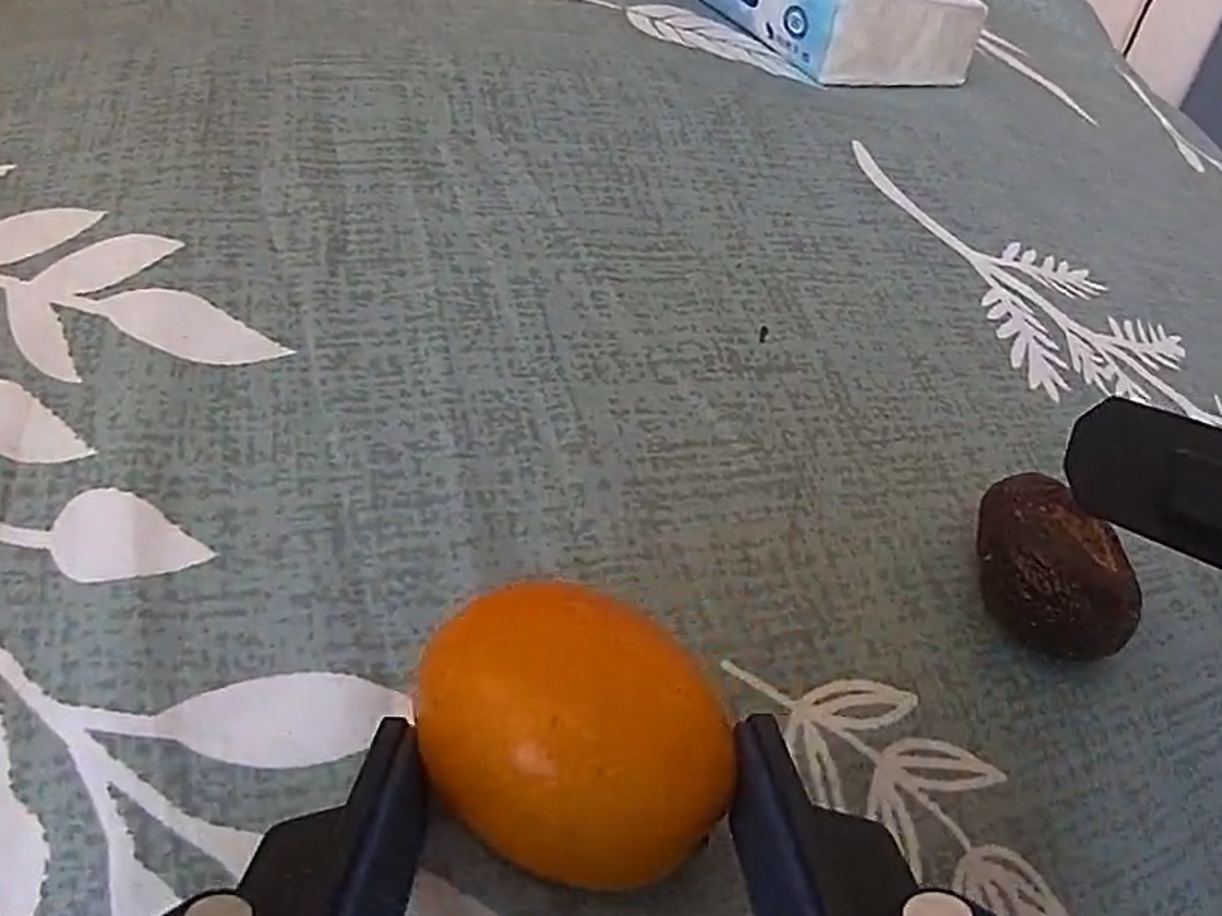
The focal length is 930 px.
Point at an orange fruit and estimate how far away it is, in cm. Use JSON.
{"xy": [573, 730], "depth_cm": 10.2}
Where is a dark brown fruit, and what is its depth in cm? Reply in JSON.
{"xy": [1056, 580], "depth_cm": 15.4}
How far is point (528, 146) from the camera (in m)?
0.233
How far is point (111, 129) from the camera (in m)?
0.204
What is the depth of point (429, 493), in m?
0.161
